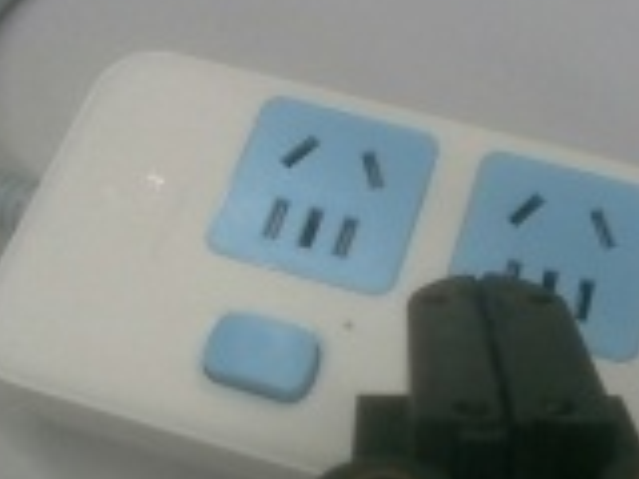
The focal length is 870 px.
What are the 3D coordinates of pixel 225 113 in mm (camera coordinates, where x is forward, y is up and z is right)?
(164, 23, -17)

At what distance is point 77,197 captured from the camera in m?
0.158

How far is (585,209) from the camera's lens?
0.490ft

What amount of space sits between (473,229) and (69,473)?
0.088 m

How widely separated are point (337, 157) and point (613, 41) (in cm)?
8.6

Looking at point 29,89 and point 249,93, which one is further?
point 29,89

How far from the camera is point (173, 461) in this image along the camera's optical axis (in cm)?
16.4

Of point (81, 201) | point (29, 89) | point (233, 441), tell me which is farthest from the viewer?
point (29, 89)

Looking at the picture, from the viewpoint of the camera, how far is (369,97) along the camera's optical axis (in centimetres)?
20.0

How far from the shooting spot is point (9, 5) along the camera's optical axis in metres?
0.216

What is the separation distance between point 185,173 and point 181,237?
0.51 inches

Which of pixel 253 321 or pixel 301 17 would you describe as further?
pixel 301 17

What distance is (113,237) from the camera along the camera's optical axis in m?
0.154

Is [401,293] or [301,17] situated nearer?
[401,293]

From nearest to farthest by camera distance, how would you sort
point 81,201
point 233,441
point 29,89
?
point 233,441 < point 81,201 < point 29,89

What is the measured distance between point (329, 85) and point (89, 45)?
0.057 metres

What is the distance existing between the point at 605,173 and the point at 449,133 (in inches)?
1.14

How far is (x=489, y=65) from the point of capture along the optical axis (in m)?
0.202

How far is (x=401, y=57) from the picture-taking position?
20.4 cm

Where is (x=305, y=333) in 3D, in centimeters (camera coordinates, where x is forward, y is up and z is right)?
(14.1, -1.5, -0.2)

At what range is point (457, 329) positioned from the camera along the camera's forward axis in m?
0.098

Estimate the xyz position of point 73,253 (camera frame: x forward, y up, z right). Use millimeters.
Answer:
(153, -3, -42)
